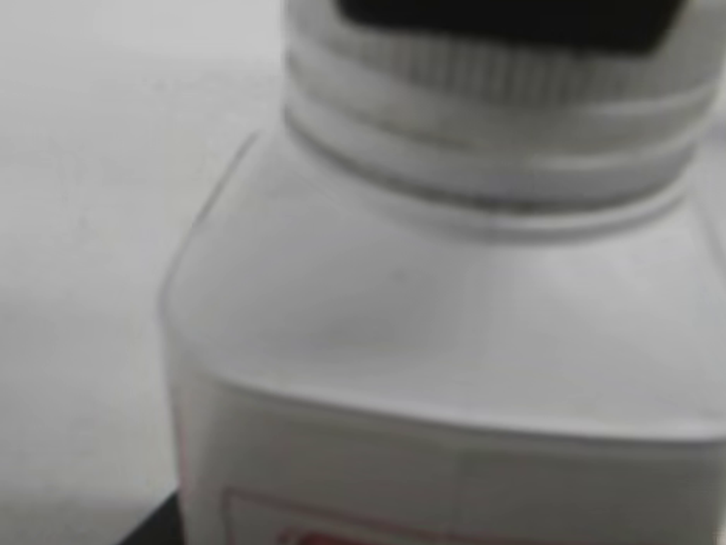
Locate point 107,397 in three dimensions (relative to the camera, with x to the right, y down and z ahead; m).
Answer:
(-0.058, 0.028, 0.177)

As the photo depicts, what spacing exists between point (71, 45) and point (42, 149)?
0.347 feet

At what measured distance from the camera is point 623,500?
95 millimetres

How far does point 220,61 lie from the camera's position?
360 mm

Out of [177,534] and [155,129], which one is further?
[155,129]

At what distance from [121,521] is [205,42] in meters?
0.281

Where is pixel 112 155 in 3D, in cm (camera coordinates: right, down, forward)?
(-8.8, -4.1, 27.2)

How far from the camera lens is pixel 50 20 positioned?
0.380 metres

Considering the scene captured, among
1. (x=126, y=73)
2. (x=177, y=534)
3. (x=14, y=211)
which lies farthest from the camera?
(x=126, y=73)

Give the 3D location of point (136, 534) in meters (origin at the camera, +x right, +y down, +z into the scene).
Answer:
(-0.027, 0.031, 0.092)

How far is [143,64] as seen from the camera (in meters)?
0.347

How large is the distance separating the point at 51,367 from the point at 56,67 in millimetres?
195

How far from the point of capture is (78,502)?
6.01 inches

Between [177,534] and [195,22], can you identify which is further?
[195,22]

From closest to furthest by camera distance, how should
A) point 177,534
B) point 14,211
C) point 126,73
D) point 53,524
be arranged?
point 177,534
point 53,524
point 14,211
point 126,73

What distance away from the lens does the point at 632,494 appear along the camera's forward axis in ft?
0.319

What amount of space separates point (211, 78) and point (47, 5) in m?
0.119

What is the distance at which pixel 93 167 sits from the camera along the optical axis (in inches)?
10.40

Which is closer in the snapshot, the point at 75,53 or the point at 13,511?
the point at 13,511

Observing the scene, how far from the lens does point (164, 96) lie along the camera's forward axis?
320 millimetres

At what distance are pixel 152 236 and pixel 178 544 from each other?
0.156 meters

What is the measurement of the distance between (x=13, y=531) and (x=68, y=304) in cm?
7.1

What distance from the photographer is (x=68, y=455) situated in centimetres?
16.2
